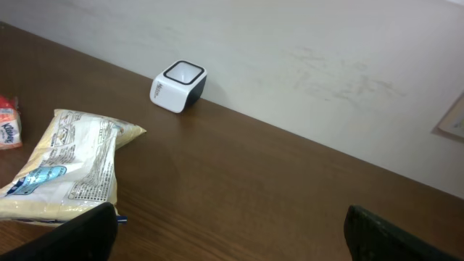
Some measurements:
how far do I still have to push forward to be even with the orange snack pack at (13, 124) About 21.1 cm.
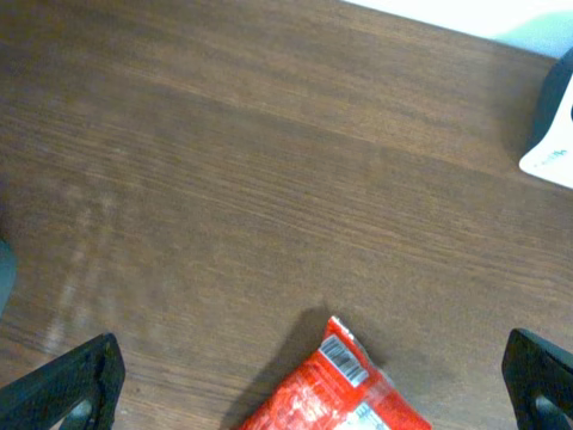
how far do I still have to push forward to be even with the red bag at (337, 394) About 13.6 cm.
